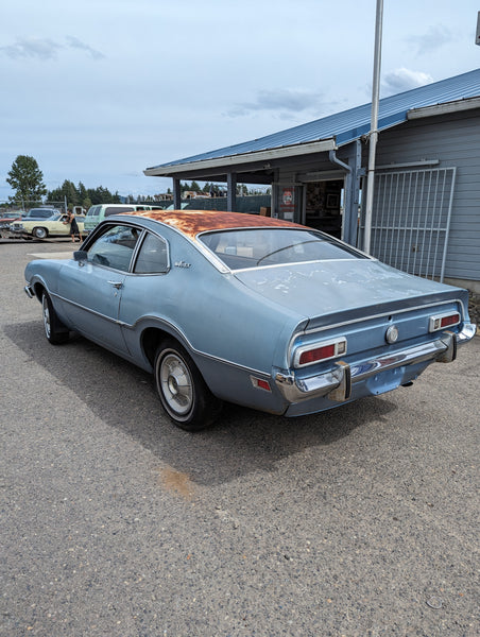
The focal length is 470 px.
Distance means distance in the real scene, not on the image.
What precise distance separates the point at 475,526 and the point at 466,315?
5.17 ft

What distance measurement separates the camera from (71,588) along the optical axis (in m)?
2.02

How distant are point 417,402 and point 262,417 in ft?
4.49

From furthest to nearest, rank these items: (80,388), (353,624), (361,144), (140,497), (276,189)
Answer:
(276,189) > (361,144) > (80,388) > (140,497) > (353,624)

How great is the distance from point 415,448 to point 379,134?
7675mm

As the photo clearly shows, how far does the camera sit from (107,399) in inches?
156

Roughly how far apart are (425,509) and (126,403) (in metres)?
2.38

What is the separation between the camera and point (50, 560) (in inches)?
85.9

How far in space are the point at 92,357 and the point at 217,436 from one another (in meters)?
2.27

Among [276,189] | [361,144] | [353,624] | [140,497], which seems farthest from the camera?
[276,189]

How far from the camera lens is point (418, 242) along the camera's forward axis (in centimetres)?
908

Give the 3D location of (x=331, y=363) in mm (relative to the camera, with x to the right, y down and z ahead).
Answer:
(524, 257, 2660)

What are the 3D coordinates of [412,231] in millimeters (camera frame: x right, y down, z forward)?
(3368, -1689, 9109)

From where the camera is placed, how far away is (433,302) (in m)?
3.18

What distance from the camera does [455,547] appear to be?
226 centimetres

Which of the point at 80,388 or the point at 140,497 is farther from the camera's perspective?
the point at 80,388

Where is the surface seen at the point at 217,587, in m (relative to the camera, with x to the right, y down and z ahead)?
(-0.10, 1.17, 2.03)

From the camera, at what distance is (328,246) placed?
4.03 m

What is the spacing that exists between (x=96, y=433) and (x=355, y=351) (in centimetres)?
193

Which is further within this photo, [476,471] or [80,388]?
[80,388]

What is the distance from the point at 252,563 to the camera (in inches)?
85.4

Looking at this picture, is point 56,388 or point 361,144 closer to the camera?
point 56,388

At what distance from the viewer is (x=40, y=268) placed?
17.8ft
